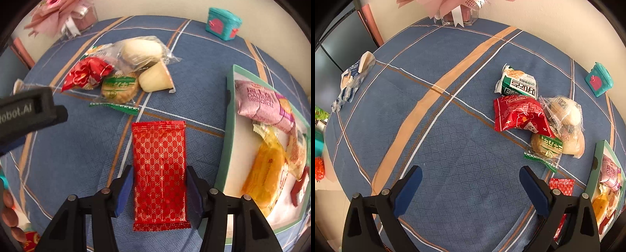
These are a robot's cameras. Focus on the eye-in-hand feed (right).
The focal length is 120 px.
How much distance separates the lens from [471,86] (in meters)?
0.186

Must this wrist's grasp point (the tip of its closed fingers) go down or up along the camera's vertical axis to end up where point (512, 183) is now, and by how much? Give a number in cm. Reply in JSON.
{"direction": "down", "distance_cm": 3.3}

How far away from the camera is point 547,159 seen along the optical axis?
135 millimetres

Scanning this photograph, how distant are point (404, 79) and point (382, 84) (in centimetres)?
6.6

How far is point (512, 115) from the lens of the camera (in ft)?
0.409

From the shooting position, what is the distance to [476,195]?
14.1 cm

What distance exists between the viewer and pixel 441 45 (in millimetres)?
229

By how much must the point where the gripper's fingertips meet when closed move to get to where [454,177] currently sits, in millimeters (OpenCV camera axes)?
(-20, 22, 17)

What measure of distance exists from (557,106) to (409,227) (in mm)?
275

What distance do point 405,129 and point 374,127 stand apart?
7.6cm

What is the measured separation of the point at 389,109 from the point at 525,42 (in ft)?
1.213

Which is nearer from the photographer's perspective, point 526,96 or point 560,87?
point 526,96

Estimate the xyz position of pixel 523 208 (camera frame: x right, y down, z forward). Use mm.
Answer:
(75, 106, 131)

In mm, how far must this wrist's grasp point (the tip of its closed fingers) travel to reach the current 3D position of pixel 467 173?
25

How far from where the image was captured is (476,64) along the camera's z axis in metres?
0.202

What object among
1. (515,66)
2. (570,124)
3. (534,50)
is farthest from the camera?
(534,50)

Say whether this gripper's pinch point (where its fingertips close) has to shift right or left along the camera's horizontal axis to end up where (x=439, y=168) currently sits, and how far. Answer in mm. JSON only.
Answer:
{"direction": "left", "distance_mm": 40}

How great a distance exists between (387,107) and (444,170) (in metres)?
0.158

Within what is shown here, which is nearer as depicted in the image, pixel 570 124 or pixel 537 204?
pixel 537 204

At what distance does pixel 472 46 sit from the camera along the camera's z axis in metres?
0.222

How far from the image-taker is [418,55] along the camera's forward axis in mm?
220

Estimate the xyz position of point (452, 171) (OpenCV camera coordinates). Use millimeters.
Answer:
(-23, 50, 150)

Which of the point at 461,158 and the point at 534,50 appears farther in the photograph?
the point at 534,50

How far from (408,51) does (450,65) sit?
0.155 m

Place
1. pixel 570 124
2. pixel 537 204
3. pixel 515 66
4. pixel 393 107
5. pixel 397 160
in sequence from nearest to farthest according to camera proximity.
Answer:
pixel 537 204 < pixel 570 124 < pixel 397 160 < pixel 393 107 < pixel 515 66

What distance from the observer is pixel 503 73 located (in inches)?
6.44

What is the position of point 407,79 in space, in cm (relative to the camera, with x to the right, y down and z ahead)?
(-12.5, -10.9, 19.7)
